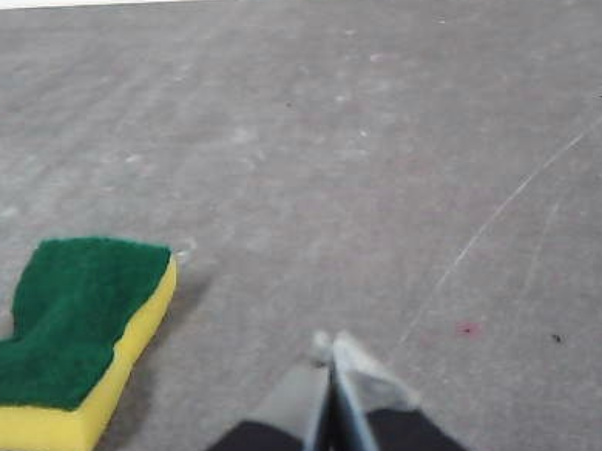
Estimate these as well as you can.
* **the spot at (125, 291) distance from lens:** 31.0 centimeters
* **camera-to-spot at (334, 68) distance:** 58.0 centimeters
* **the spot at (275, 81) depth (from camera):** 57.1 centimeters
